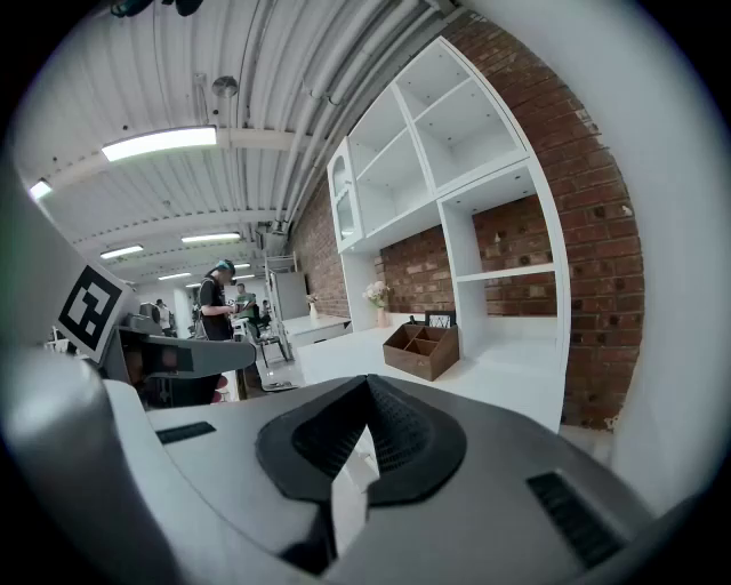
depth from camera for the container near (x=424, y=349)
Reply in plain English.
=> The container near (x=424, y=349) appears at a camera distance of 48.7 cm.
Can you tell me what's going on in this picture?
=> A gripper's dark jaws point toward a white desk with shelves against a brick wall, while people stand in a large workshop-like room in the background.
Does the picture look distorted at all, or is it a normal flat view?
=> It has a strong fisheye distortion, with curved lines and dark corners.
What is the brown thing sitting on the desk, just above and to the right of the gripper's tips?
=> A desk organizer with compartments
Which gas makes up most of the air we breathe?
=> Nitrogen
